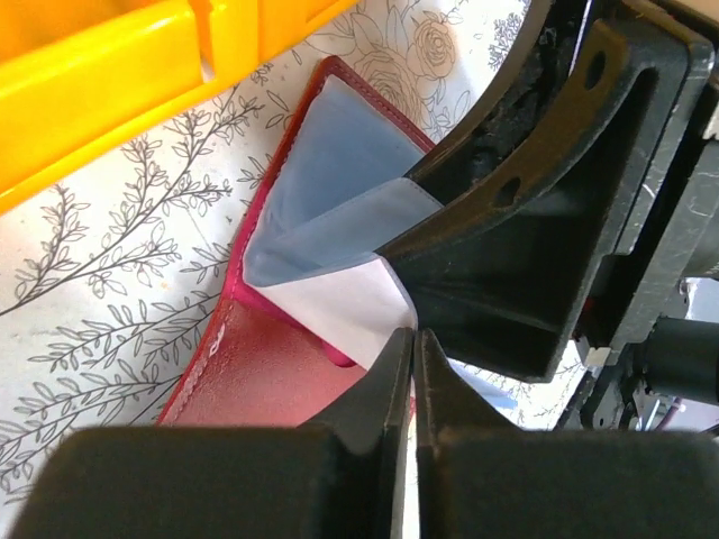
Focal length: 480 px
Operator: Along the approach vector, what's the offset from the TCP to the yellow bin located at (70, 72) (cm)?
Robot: 1
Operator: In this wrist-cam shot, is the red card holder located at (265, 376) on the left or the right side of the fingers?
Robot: left
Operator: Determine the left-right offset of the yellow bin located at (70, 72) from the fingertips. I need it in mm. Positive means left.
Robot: 67
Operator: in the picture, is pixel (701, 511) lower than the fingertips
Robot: yes
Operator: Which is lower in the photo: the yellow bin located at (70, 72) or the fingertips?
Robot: the fingertips
